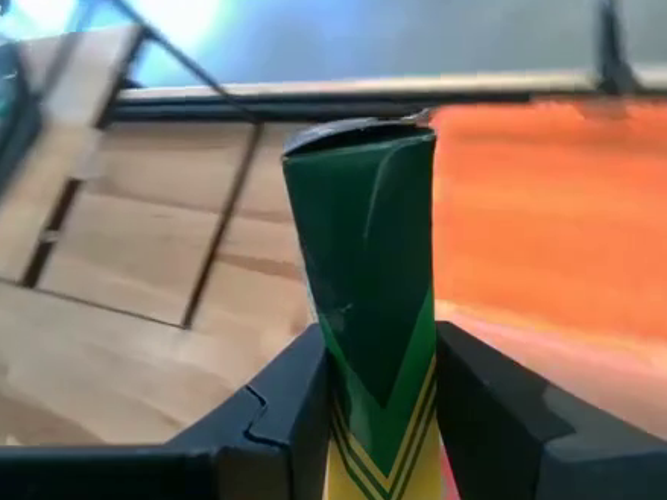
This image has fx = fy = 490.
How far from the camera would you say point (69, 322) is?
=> ~51.6 cm
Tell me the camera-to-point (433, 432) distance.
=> ~9.2 cm
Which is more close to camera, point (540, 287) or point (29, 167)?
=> point (540, 287)
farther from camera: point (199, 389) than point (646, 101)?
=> yes
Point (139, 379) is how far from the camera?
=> ~43.9 cm
